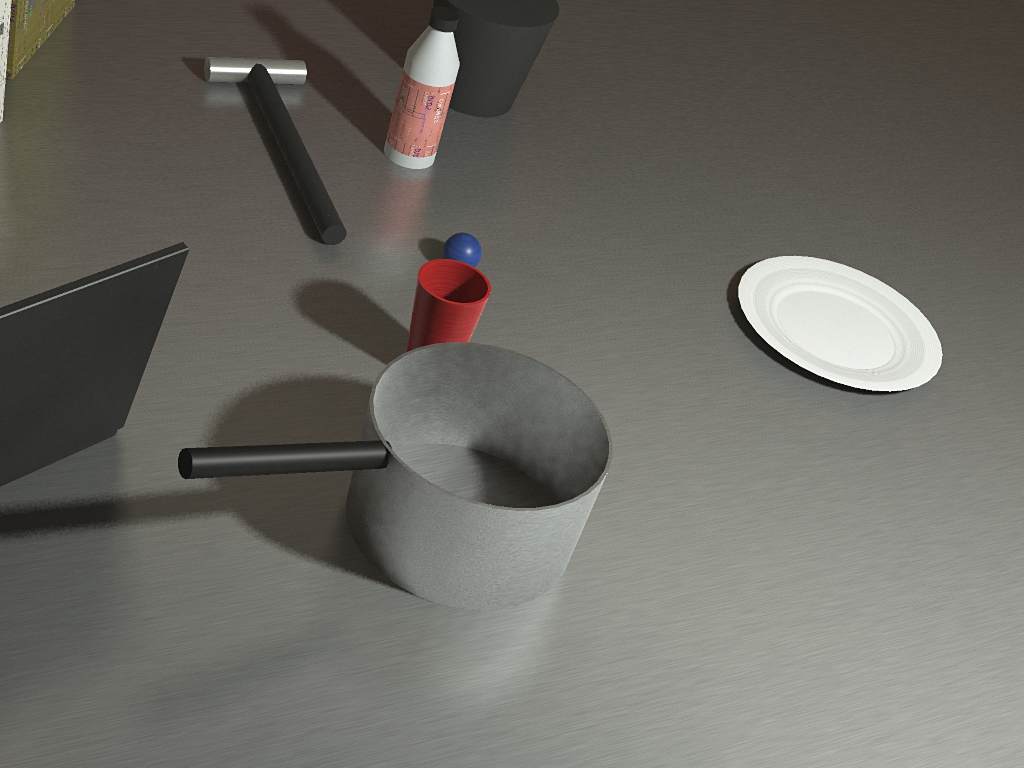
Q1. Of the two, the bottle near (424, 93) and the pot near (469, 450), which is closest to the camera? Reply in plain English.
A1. That's the pot.

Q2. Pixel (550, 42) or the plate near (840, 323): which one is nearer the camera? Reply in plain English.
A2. It's the plate near (840, 323).

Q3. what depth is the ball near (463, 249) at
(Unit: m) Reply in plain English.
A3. Depth: 1.65 m.

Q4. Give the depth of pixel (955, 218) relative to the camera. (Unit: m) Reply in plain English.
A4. Roughly 2.03 m.

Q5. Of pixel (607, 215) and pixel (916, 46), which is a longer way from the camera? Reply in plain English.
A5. It's pixel (916, 46).

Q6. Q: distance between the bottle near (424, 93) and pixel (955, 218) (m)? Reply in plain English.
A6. Estimated: 0.71 m.

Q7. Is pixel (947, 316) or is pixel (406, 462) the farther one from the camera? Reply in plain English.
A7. It would be pixel (947, 316).

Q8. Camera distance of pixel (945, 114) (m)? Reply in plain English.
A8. I'd estimate 2.26 m.

